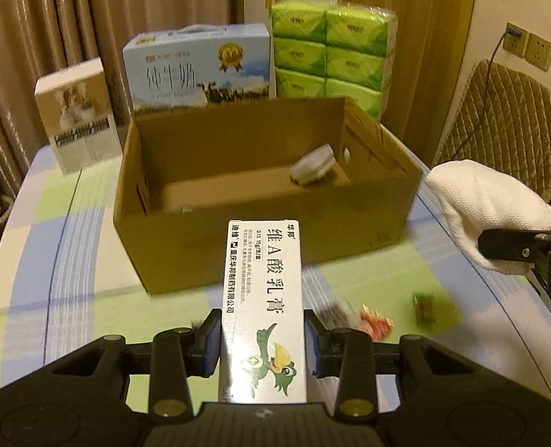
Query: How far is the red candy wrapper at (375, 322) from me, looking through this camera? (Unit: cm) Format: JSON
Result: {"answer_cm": 33.0}
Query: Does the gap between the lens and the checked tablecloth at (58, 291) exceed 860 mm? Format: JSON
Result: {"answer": false}
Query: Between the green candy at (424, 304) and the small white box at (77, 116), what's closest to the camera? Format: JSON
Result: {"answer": "green candy"}
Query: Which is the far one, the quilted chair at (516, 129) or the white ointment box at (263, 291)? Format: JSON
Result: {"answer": "quilted chair"}
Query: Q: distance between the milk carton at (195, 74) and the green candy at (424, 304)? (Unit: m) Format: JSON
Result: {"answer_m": 0.528}
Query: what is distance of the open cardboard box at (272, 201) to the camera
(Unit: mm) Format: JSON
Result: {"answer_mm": 297}
